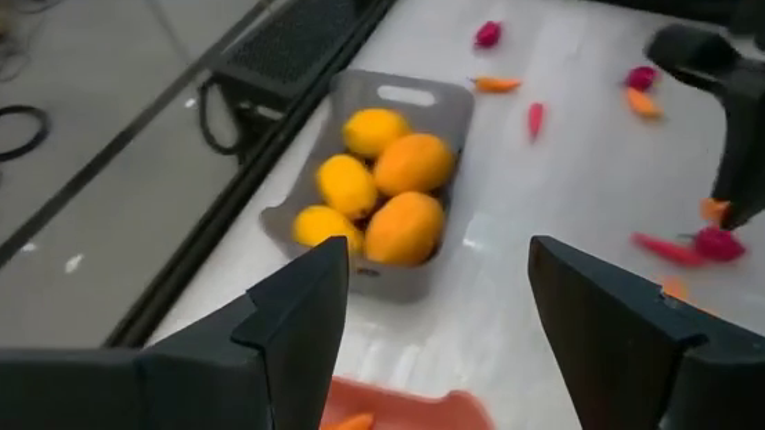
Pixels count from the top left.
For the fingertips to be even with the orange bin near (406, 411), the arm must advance 13.2 cm.
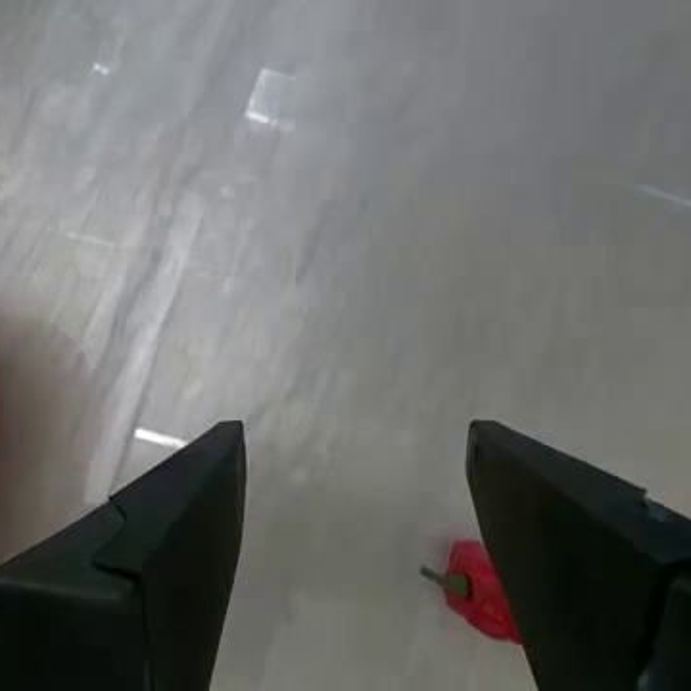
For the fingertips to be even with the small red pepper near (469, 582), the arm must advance 4.2 cm.
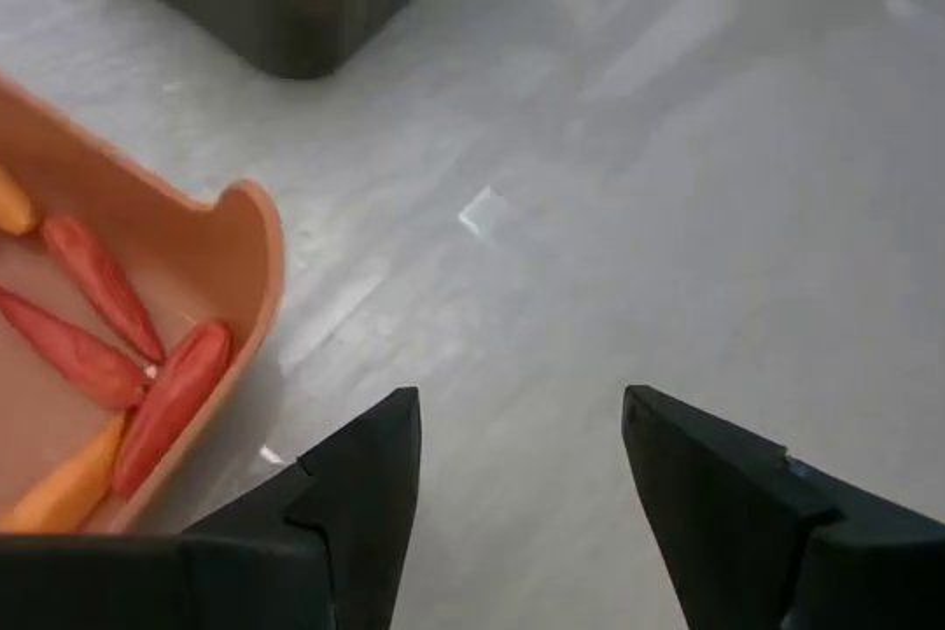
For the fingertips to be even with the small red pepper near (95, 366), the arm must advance 5.8 cm.
